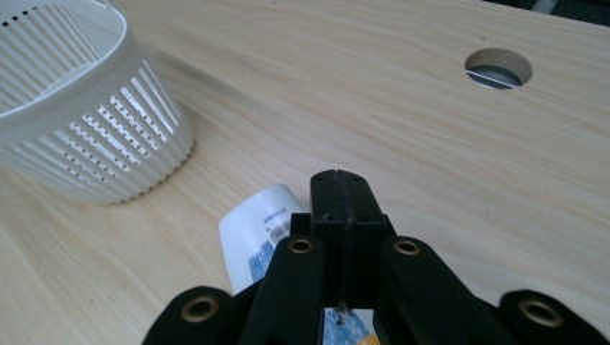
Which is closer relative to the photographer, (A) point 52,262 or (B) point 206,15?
(A) point 52,262

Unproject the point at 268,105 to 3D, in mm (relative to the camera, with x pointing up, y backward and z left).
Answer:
(57, -268, 31)

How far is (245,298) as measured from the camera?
0.210 feet

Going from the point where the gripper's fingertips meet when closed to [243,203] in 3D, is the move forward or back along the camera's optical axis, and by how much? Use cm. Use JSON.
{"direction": "forward", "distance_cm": 6.9}

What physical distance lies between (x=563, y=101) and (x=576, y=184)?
7.1 cm

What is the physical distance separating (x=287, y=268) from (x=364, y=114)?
20.2 cm

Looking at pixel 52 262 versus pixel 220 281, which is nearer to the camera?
pixel 220 281

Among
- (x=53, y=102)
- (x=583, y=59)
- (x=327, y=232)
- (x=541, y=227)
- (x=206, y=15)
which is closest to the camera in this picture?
(x=327, y=232)

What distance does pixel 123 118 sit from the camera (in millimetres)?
184

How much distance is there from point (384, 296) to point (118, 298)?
195 mm

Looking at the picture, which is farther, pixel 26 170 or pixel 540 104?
pixel 540 104

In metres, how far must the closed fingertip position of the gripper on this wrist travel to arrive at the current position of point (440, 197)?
0.120

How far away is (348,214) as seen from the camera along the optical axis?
78 mm

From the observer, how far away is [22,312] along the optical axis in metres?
0.204

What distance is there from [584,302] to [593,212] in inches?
2.18

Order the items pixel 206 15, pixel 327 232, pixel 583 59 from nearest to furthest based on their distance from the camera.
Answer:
pixel 327 232 < pixel 583 59 < pixel 206 15

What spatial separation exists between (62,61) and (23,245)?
15.8 cm

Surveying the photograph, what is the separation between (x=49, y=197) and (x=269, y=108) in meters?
0.193

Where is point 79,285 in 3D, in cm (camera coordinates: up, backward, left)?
(-7.6, -20.7, 15.0)

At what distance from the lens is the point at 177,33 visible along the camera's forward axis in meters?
0.349

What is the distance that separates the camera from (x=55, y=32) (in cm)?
25.9

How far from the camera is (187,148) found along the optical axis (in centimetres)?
24.2

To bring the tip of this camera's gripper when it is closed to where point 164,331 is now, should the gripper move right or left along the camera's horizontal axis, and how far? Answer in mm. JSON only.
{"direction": "left", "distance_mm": 32}

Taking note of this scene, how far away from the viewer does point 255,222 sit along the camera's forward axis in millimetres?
173

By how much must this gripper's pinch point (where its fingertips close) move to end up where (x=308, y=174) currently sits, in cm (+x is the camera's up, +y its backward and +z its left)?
(0.5, -11.3, 0.6)

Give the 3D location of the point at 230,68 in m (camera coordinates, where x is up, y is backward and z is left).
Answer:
(0.101, -0.303, 0.071)

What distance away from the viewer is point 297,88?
274 millimetres
